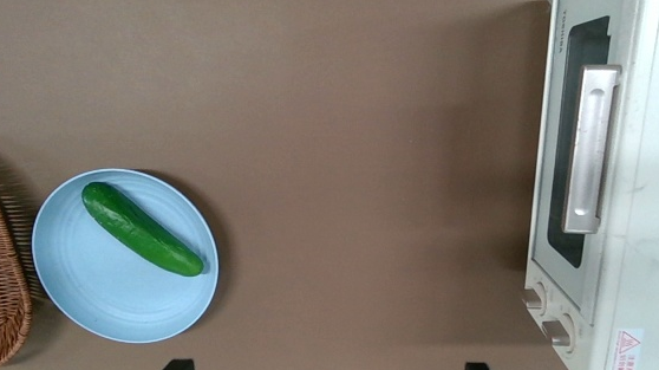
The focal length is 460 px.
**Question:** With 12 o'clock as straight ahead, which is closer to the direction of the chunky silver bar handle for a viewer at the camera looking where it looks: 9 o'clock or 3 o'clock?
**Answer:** 3 o'clock

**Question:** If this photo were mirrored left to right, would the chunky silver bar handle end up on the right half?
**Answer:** no

